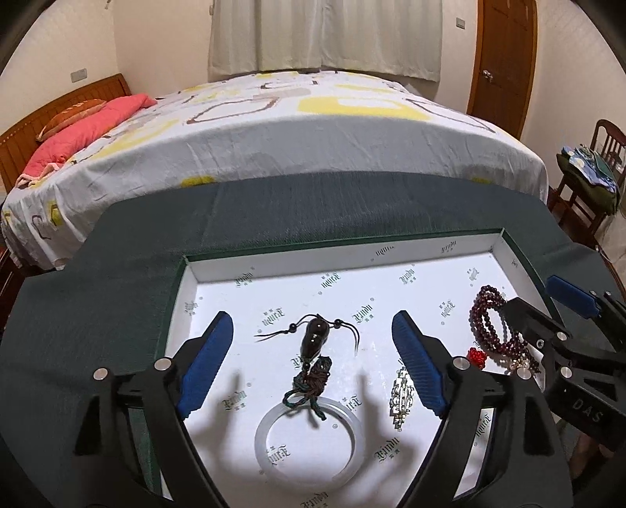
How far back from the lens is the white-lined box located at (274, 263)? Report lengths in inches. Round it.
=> About 8 in from the camera.
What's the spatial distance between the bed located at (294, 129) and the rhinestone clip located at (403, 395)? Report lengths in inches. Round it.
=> Just about 16 in.
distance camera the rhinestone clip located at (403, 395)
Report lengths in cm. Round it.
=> Roughly 14 cm.
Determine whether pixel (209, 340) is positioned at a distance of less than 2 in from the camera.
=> No.
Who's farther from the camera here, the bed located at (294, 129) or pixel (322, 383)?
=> The farther one is the bed located at (294, 129).
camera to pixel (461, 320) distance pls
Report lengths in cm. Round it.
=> Close to 18 cm.
